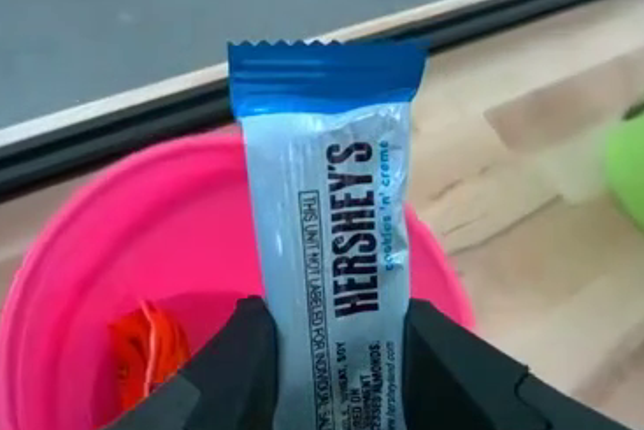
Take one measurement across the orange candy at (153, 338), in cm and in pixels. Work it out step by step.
Real size ≈ 3.3 cm
Opposite edges: (114, 372), (176, 320)
Size in pixels = √((176 - 114)² + (372 - 320)²) = 81 px
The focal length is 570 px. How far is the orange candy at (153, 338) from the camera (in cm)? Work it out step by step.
Distance from the camera = focal length · real size / size in pixels = 570 · 3.3 / 81 = 23.2 cm
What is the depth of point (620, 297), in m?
0.35
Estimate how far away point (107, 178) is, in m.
0.18
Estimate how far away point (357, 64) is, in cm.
9.5
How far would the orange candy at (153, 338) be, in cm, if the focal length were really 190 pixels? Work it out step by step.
Distance from the camera = focal length · real size / size in pixels = 190 · 3.3 / 81 = 7.7 cm
